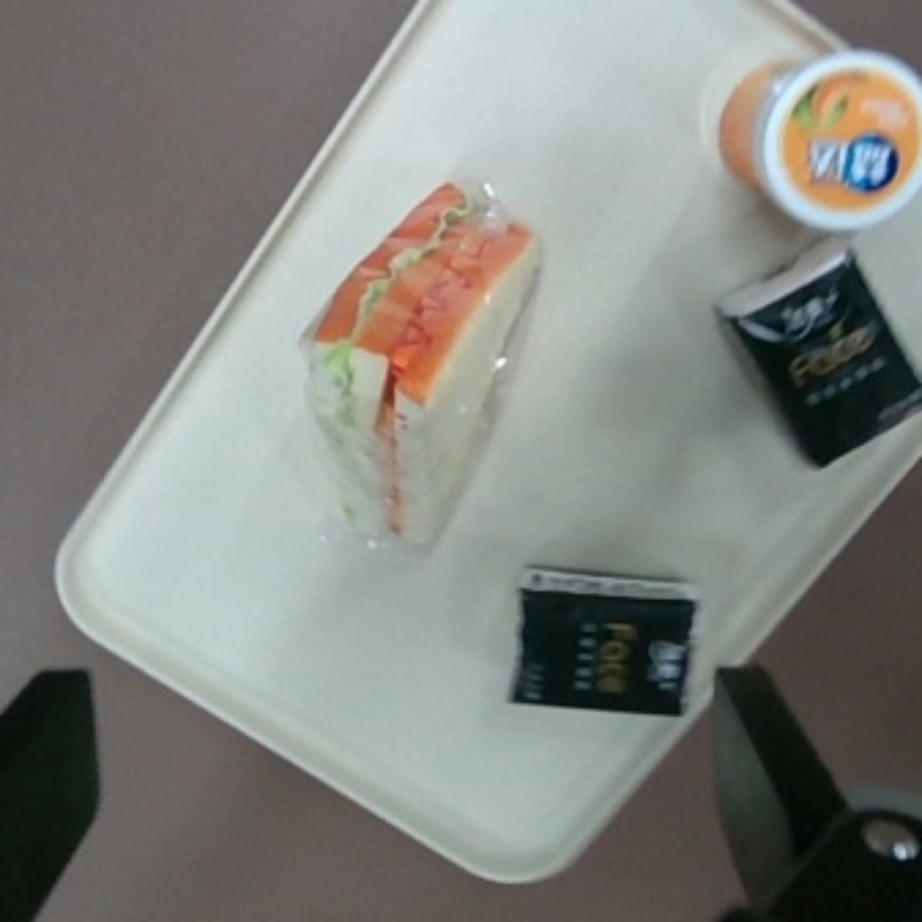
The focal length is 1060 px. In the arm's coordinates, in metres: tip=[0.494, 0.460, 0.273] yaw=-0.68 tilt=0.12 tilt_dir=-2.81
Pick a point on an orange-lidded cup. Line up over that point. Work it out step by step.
Orange-lidded cup: pixel (827, 135)
Where the gripper would land: (494, 322)
Offset right in the image: about 0.105 m
Offset up in the image: about 0.066 m
Image right, in the arm's axes = (cos(yaw), sin(yaw)) = (cos(-0.68), sin(-0.68)) = (0.778, -0.629)
Image up, in the arm's axes = (-sin(yaw), cos(yaw)) = (0.629, 0.778)
Move = offset right * image right + offset up * image up = 0.105 * (0.778, -0.629) + 0.066 * (0.629, 0.778) = (0.123, -0.015) m
Goal = tip + move = (0.494, 0.460) + (0.123, -0.015) = (0.617, 0.445) m
Length of the move = sqrt(0.123^2 + (-0.015)^2) = 0.124 m
Lined up before the move (within 0.02 m)? 0.124 >= 0.02, so no
